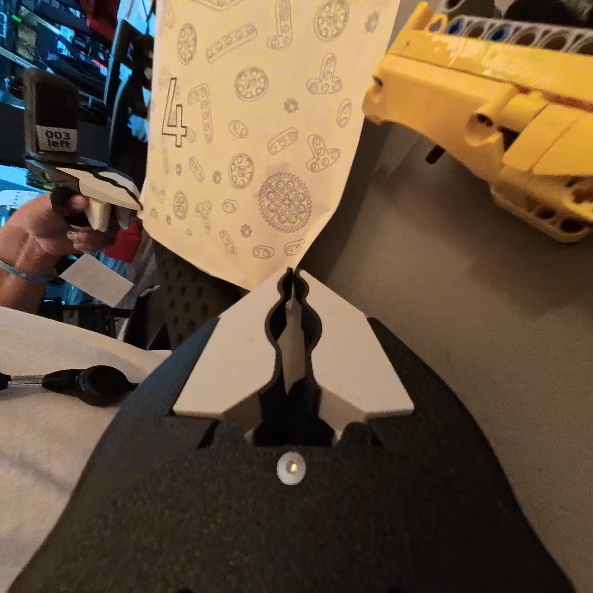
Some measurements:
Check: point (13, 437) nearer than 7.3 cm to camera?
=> No.
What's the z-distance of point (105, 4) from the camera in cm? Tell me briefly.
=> About 187 cm from the camera.
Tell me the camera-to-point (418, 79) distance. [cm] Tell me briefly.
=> It's 9 cm away.
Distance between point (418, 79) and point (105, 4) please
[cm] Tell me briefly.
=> approx 315 cm
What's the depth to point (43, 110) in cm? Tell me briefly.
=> I'd estimate 28 cm.
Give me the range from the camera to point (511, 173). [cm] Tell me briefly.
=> About 7 cm from the camera.
